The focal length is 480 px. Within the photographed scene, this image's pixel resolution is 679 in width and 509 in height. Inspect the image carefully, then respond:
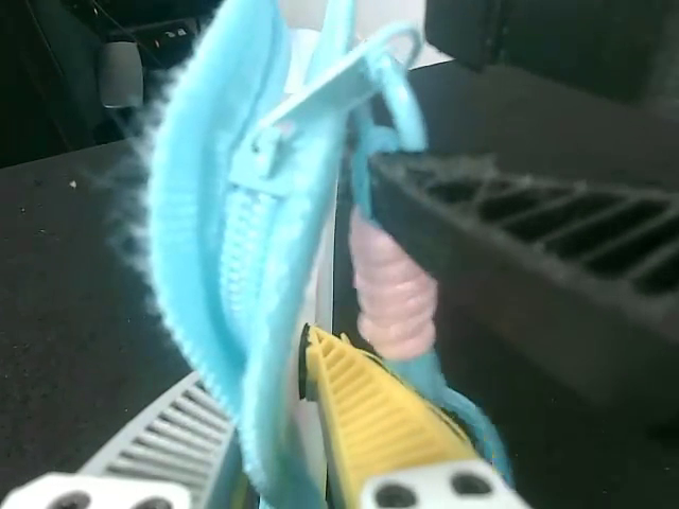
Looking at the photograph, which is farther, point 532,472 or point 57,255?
point 57,255

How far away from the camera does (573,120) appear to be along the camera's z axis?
1.399 feet

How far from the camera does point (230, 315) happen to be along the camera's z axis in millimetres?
85

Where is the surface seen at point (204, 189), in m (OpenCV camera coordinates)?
(-0.022, -0.010, 0.085)

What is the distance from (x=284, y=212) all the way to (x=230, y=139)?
17 mm

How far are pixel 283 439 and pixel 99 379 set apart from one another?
0.750ft

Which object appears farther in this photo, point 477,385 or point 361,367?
point 477,385

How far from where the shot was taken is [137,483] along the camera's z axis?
0.072 m

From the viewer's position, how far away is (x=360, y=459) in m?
0.082

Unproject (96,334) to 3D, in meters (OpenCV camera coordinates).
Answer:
(-0.144, 0.053, 0.301)

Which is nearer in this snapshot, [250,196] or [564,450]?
[250,196]

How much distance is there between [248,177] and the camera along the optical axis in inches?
3.33

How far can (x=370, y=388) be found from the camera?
99 mm

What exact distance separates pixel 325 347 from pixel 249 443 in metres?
0.033

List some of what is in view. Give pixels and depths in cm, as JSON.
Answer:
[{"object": "pouch", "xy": [213, 266], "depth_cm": 8.5}]

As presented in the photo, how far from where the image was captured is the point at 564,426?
0.808ft

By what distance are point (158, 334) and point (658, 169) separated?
1.264ft

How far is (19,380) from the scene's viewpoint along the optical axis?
282 millimetres
